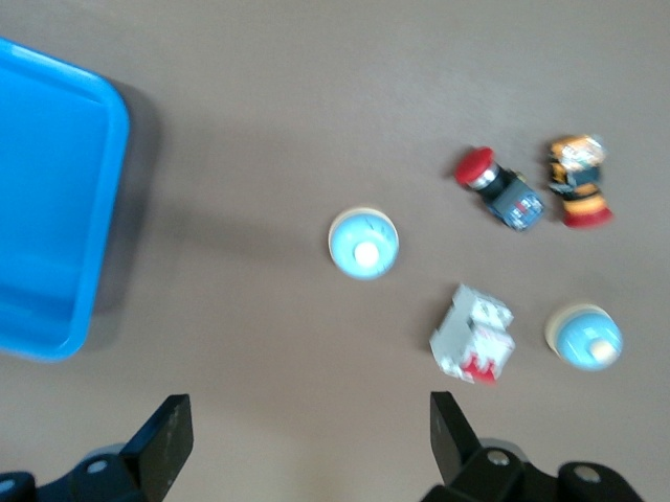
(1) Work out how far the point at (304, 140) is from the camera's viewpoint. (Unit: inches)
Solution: Close to 13.9 in.
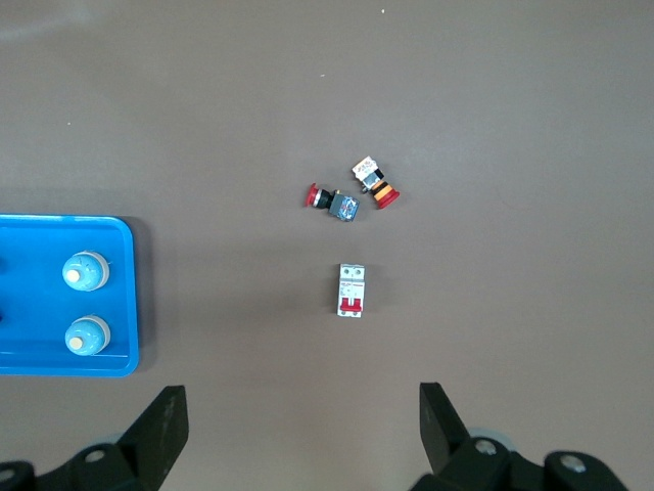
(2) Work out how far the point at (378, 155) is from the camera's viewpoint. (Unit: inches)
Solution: Close to 24.1 in.
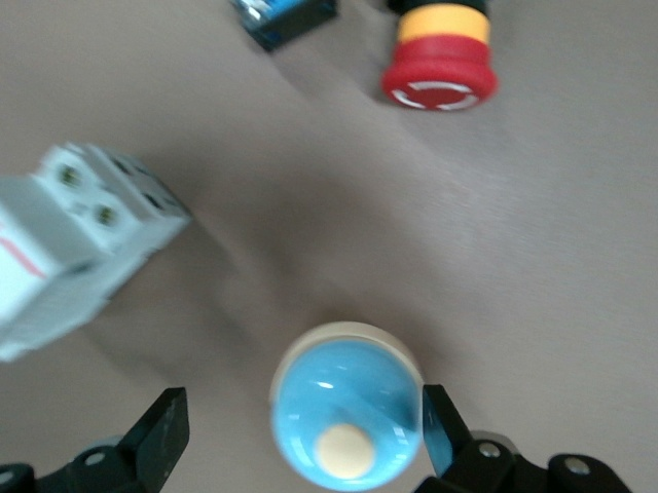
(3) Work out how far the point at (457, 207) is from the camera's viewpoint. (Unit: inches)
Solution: Close to 6.2 in.
